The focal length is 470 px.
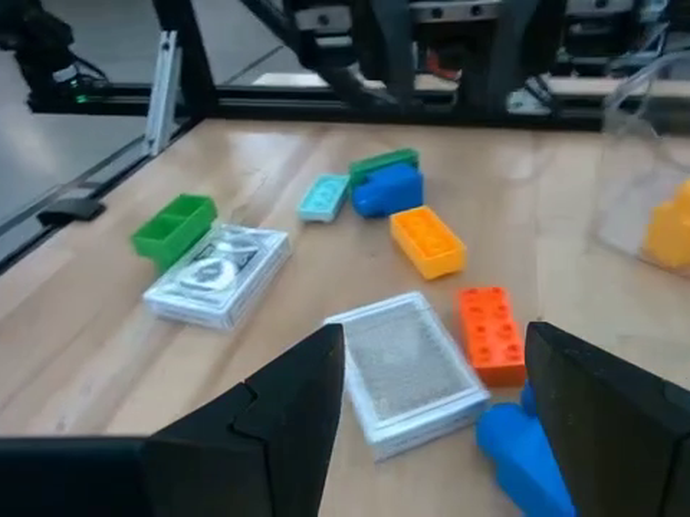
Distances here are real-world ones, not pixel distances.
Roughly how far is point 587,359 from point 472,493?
167 millimetres

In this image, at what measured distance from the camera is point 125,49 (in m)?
3.654

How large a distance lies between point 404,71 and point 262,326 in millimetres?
190

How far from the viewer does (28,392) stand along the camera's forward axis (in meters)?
0.299

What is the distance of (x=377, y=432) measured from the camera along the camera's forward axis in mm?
227

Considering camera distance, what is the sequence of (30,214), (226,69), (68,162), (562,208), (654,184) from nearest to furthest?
(654,184) → (562,208) → (30,214) → (68,162) → (226,69)

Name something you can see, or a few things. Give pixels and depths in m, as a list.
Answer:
- orange brick (427, 240): 0.341 m
- red brick (492, 333): 0.264 m

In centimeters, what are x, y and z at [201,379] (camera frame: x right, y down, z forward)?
(-8.6, 7.4, 29.0)

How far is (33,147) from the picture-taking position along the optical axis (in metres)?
2.653

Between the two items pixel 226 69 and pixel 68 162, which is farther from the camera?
pixel 226 69

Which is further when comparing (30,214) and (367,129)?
(30,214)

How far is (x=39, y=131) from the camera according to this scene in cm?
283.4

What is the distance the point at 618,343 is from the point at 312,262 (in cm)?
22.4

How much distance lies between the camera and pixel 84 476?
0.119 ft

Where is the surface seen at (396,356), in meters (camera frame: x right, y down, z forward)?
(0.030, 0.056, 0.263)

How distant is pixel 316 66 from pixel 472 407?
214mm

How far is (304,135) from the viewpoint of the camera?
0.565m

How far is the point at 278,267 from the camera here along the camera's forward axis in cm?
36.4
